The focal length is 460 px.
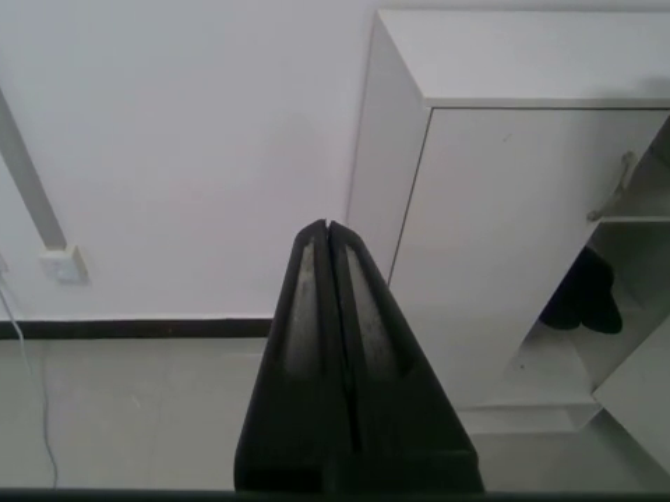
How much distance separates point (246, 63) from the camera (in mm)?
629

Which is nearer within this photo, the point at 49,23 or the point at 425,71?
the point at 425,71

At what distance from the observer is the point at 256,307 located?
3.317ft

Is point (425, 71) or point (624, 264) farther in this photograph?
point (624, 264)

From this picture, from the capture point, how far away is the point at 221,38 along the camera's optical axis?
601mm

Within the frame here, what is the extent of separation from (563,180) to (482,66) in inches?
5.69

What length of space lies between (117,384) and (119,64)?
2.214 ft

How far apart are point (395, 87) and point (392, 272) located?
0.208 meters

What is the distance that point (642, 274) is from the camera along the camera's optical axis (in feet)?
2.651

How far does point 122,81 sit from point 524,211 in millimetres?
550

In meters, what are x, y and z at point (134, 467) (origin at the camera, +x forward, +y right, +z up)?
(0.848, -0.388, -0.422)

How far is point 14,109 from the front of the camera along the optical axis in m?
0.628

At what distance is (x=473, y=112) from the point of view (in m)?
0.415

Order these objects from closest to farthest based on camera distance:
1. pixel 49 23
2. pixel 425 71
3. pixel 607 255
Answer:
pixel 425 71
pixel 49 23
pixel 607 255

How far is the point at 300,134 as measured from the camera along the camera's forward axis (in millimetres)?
715

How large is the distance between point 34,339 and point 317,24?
0.936 m

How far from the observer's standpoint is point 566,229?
0.547 m

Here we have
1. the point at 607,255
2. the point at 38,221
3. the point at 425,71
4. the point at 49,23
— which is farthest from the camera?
the point at 607,255

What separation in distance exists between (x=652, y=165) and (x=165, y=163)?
76.2cm

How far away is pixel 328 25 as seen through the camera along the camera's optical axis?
60.9 cm

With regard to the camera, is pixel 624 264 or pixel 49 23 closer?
pixel 49 23

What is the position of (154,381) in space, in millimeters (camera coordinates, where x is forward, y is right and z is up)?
(971, -397, -287)

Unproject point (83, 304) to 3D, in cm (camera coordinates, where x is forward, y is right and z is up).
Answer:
(94.7, -54.8, -11.7)
